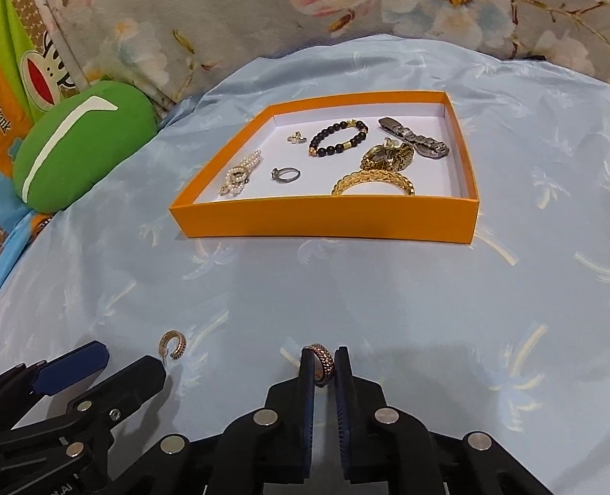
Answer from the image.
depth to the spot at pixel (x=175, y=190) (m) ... 0.306
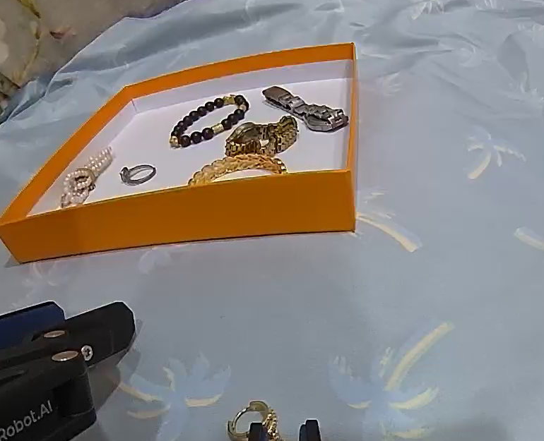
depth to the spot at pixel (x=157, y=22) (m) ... 0.481
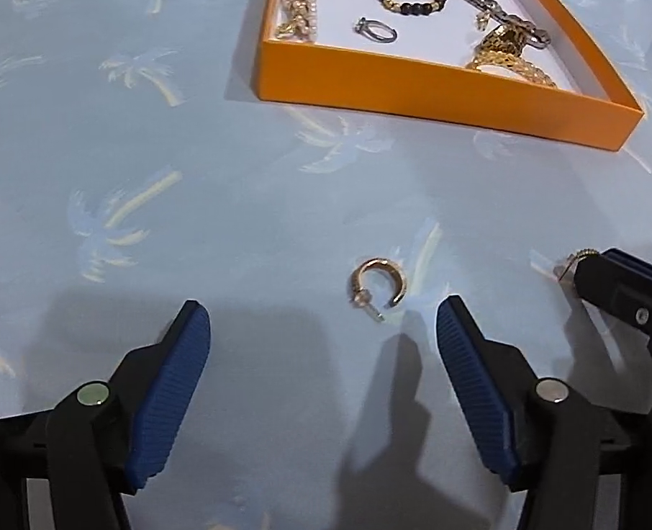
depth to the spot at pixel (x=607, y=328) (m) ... 0.150
